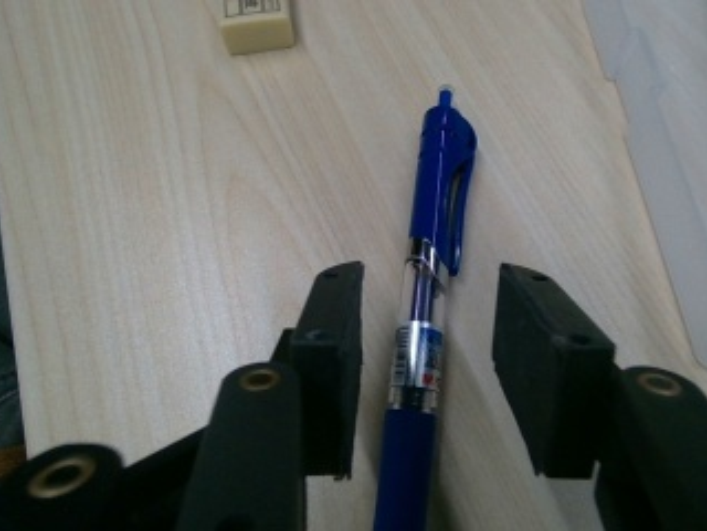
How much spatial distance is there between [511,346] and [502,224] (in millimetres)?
55

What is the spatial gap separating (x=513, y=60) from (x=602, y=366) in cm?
12.3

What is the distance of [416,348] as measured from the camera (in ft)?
0.366

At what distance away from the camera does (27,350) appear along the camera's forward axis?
0.131 m

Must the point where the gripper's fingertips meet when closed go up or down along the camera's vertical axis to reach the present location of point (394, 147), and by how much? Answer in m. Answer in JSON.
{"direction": "up", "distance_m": 0.043}

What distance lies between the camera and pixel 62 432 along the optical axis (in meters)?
0.122

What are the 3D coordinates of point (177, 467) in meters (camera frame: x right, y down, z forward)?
(-0.023, 0.027, 0.064)

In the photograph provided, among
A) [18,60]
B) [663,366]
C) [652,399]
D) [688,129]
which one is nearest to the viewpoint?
[652,399]

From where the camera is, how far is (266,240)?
138 mm

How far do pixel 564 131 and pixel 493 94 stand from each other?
2.5 centimetres

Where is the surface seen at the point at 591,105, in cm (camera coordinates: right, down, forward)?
(7.5, -5.1, 14.7)

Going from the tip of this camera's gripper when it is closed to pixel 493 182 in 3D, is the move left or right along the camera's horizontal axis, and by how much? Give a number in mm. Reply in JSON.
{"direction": "right", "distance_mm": 26}

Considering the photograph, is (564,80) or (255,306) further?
(564,80)

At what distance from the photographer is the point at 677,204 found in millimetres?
131

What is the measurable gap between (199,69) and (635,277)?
0.151 m

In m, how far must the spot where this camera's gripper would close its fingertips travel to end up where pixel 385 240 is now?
0.028

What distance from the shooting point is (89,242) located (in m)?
0.142

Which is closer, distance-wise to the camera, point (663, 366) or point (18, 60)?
point (663, 366)

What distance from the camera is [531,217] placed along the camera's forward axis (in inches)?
5.27

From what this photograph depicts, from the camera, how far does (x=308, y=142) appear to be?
150 millimetres

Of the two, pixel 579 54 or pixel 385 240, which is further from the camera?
pixel 579 54

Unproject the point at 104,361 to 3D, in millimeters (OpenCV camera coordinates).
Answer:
(-64, 25, 128)

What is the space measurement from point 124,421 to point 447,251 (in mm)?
91

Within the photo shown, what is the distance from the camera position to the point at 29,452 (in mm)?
121

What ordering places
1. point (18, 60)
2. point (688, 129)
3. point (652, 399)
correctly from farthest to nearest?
point (18, 60) > point (688, 129) > point (652, 399)

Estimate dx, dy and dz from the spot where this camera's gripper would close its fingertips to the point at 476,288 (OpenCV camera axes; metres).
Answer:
(0.017, 0.000, 0.016)

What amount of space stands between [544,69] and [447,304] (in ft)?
0.290
